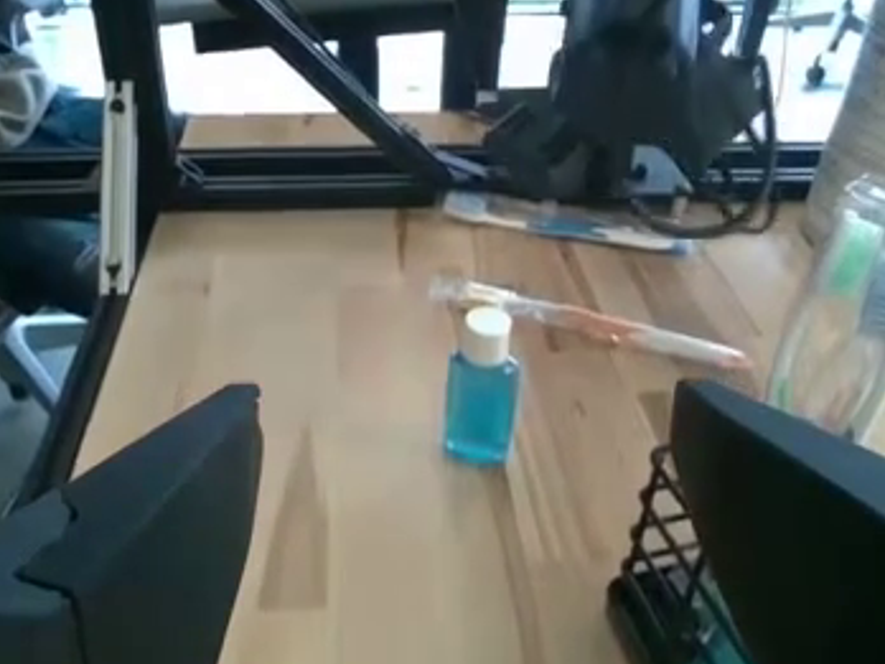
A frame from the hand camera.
Question: Robot self-check: advance 390 millimeters in gripper direction; still short of the blue bottle near (481, 395)?
Answer: no

